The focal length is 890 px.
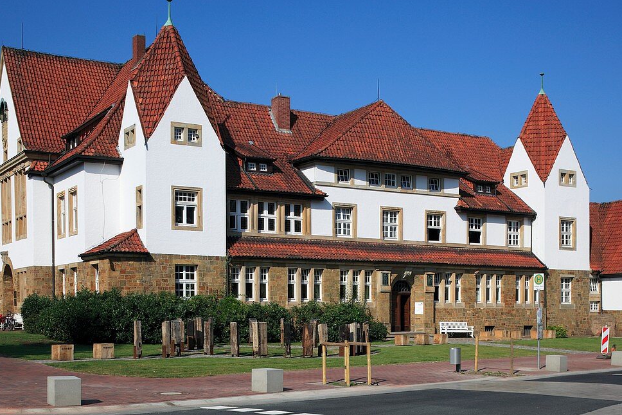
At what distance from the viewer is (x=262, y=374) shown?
69.9 feet

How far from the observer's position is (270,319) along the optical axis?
39406mm

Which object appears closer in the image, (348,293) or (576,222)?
(348,293)

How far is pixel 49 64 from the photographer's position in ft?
167

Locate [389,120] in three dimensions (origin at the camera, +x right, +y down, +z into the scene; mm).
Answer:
(4408, -4898, 50170)

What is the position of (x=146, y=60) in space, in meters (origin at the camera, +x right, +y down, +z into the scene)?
(-8.00, -7.14, 43.08)

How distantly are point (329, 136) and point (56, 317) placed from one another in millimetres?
19331

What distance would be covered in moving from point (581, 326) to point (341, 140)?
788 inches

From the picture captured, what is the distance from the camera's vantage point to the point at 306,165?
47.1 m

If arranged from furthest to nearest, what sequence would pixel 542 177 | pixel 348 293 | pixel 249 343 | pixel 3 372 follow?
pixel 542 177
pixel 348 293
pixel 249 343
pixel 3 372

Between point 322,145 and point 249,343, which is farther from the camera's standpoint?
point 322,145

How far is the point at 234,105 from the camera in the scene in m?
49.2

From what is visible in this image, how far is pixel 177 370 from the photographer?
25974 millimetres

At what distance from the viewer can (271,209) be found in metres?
44.9

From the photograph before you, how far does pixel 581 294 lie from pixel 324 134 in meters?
19.0

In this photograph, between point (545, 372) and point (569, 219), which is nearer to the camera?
point (545, 372)

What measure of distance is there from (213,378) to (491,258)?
29.7 m

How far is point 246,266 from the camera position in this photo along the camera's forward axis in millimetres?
42604

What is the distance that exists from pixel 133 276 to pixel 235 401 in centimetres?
2002

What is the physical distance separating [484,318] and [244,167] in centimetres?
1667

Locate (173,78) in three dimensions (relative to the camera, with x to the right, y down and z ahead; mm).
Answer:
(-6416, -5982, 41310)

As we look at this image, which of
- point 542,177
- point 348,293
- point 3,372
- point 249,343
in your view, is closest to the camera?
point 3,372

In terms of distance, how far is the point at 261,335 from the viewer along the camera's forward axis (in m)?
31.6
